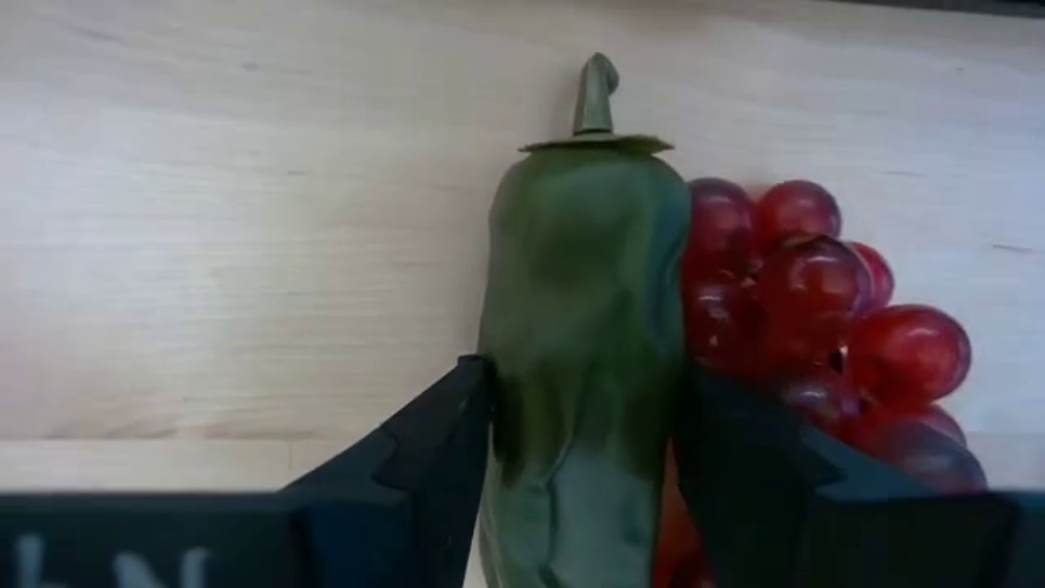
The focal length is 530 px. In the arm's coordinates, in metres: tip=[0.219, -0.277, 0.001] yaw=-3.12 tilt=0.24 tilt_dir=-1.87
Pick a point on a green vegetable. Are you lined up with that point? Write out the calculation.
Green vegetable: at (582, 311)
Going straight down, the gripper lands at: (570, 385)
Offset right in the image ≈ -0.003 m
Offset up in the image ≈ 0.019 m
Image right, in the arm's axes = (cos(yaw), sin(yaw)) = (cos(-3.12), sin(-3.12)) = (-1.000, -0.022)
Image up, in the arm's axes = (-sin(yaw), cos(yaw)) = (0.022, -1.000)
Move = offset right × image right + offset up × image up = -0.003 × (-1.000, -0.022) + 0.019 × (0.022, -1.000) = (0.003, -0.019) m
Goal = tip + move = (0.219, -0.277) + (0.003, -0.019) = (0.222, -0.296) m
Distance to move = √(0.003² + (-0.019)²) = 0.019 m
Lined up (within 0.02 m)? 0.019 < 0.02, so yes
